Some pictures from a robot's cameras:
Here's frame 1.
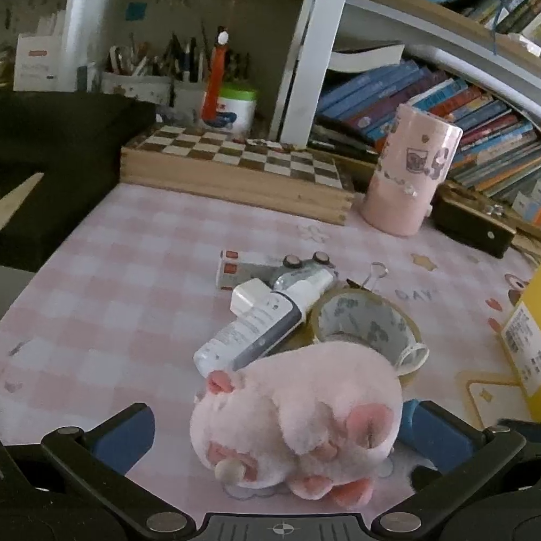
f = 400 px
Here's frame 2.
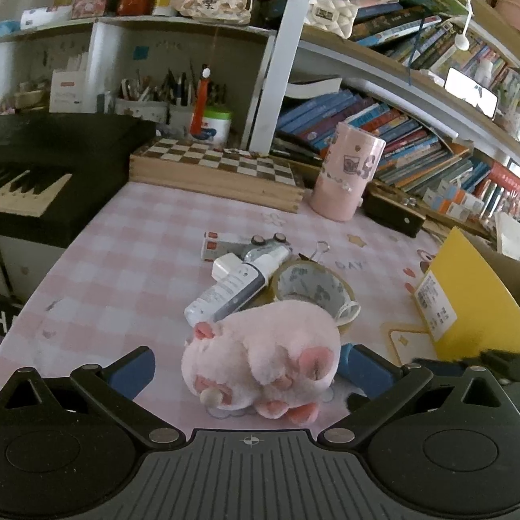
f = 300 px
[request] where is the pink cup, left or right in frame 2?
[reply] right
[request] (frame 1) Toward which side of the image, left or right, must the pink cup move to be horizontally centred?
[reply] left
